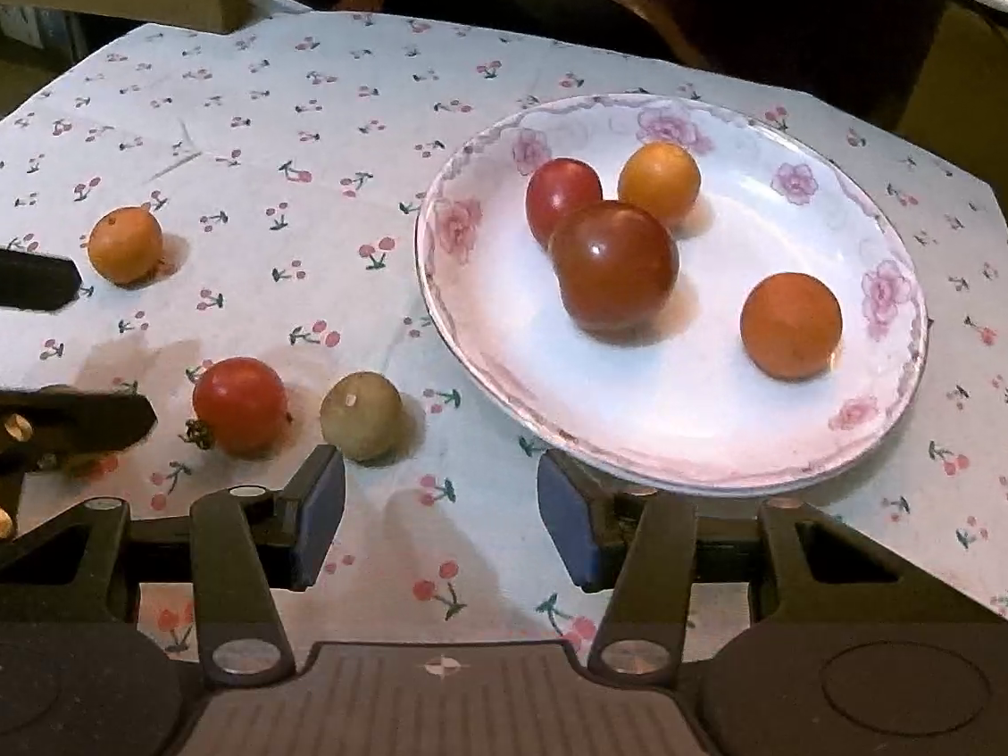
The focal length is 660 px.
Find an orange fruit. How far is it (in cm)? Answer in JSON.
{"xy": [124, 245], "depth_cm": 23.2}
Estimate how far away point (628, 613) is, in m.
0.064
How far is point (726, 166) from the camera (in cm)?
25.9
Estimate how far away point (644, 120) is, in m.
0.264
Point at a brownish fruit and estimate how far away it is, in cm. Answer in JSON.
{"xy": [361, 416], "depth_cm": 18.4}
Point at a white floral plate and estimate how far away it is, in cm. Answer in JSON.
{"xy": [878, 414], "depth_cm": 16.3}
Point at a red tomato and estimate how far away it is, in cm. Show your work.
Position in the image: (240, 404)
Opposite edges: (231, 358), (252, 459)
Apparent size = sqrt((252 - 231)^2 + (459 - 358)^2) = 103 px
True size ≈ 3.1 cm
Depth = focal length * true size / apparent size = 660 * 3.1 / 103 = 19.9 cm
